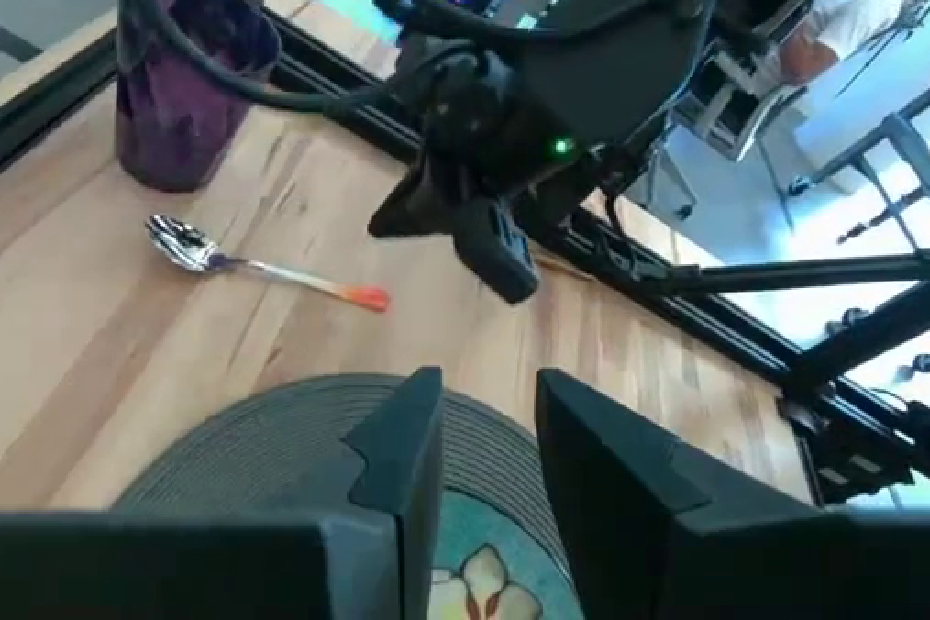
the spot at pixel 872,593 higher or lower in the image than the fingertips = Lower.
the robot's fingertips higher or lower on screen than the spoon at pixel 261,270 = Lower.
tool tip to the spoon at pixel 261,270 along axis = 29 cm.
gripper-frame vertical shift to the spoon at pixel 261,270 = Down 7 cm.
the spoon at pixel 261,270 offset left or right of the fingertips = Left 14 cm.
